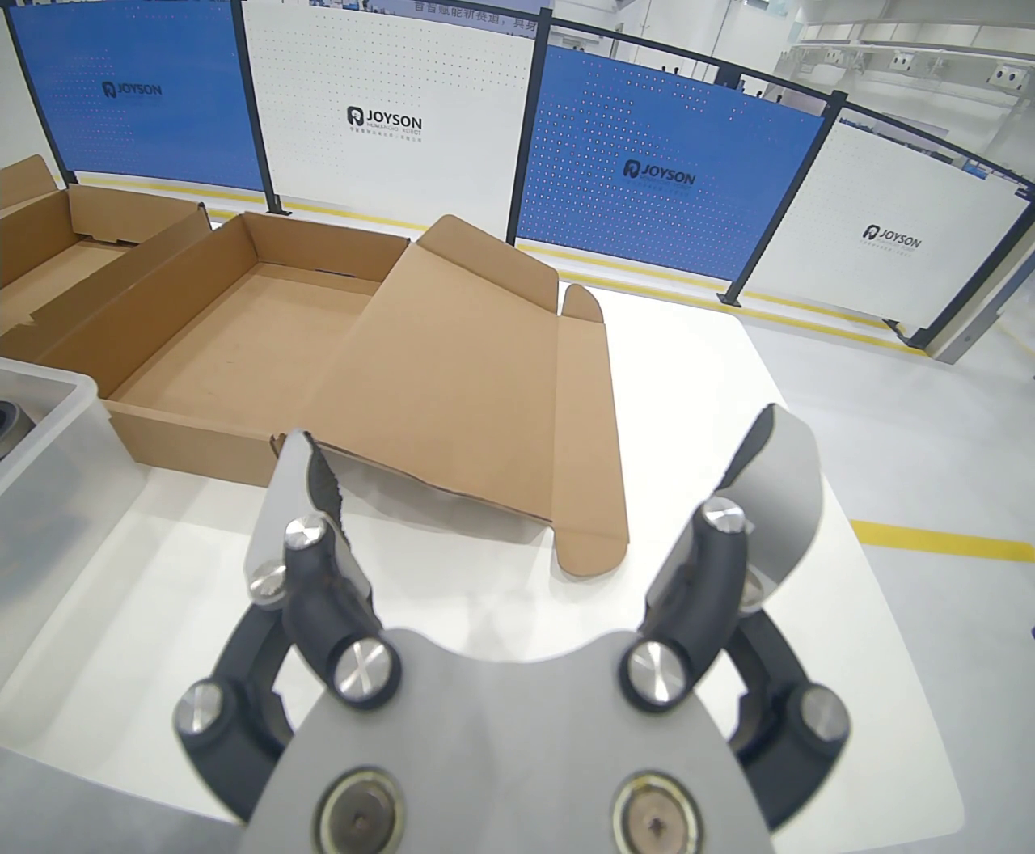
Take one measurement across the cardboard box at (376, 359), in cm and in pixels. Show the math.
Actual span: about 48.1 cm
Edge pixels: (120, 293), (614, 421)
Apparent span = sqrt((614 - 120)^2 + (421 - 293)^2) = 510 px
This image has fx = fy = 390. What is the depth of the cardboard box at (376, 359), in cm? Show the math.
Distance from the camera = focal length * actual span / apparent span = 390 * 48.1 / 510 = 36.8 cm
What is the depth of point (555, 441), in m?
0.365
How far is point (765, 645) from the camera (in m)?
0.074
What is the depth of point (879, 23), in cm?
184.1
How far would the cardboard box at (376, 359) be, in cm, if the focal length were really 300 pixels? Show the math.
Distance from the camera = focal length * actual span / apparent span = 300 * 48.1 / 510 = 28.3 cm
